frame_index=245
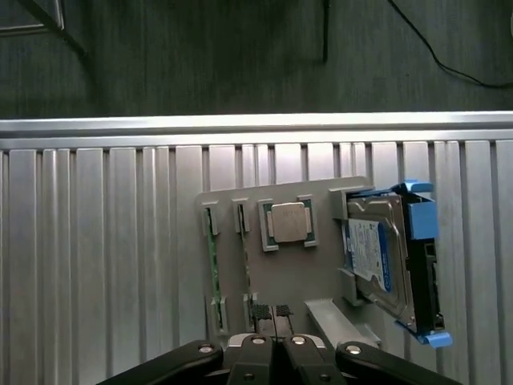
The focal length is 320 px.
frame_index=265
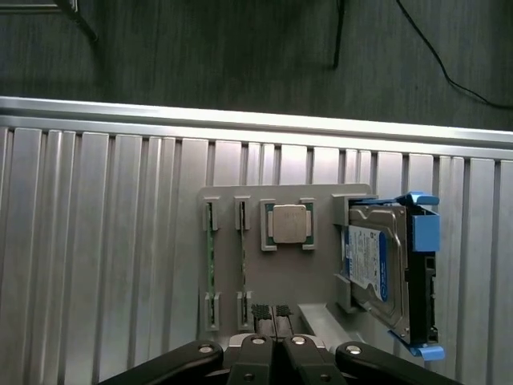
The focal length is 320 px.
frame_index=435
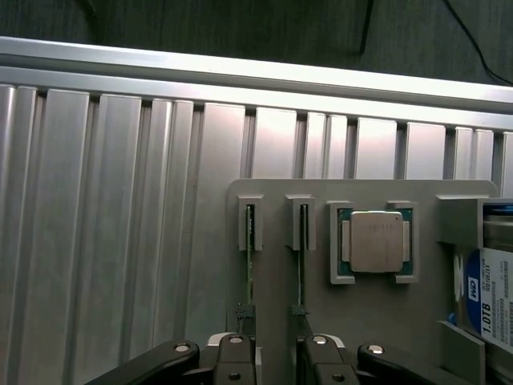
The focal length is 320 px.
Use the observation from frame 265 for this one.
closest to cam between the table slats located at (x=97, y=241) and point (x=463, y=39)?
the table slats located at (x=97, y=241)
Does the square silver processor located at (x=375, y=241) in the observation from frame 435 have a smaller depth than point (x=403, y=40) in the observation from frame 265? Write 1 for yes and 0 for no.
1
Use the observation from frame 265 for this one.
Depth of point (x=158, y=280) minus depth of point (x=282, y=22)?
approximately -89.0 centimetres
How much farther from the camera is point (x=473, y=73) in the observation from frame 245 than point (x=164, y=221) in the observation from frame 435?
105.8 centimetres
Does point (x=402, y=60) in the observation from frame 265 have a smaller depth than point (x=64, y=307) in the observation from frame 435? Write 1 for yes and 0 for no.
0
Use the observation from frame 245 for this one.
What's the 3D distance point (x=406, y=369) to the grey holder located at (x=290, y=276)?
approximately 28.5 centimetres
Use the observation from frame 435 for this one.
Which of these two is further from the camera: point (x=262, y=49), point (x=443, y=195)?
point (x=262, y=49)
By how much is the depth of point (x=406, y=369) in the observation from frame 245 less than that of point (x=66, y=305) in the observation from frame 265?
27.7 centimetres
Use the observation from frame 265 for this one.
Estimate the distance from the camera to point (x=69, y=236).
approximately 37.0 centimetres
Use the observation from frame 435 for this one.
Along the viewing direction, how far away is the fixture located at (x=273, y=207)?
approximately 23.4 centimetres
